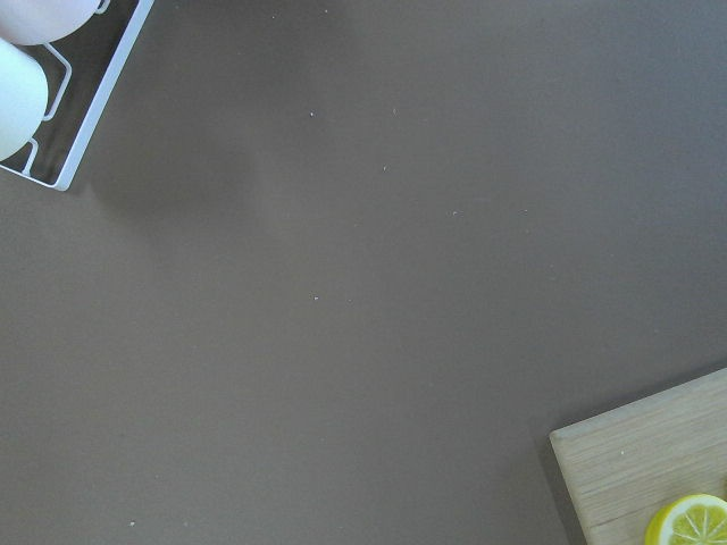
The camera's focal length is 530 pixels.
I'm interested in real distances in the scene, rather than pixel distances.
The straight-line distance between the spot at (441,173) and the spot at (267,63) is 15.4 centimetres.
From where the picture was taken, the spot at (299,50) is about 39.6 centimetres away.
The camera depth at the spot at (458,363) is 38.4 centimetres.
From where the picture was taken, the spot at (441,173) is about 39.0 centimetres away.
In camera coordinates, the spot at (267,63) has a depth of 39.6 centimetres.
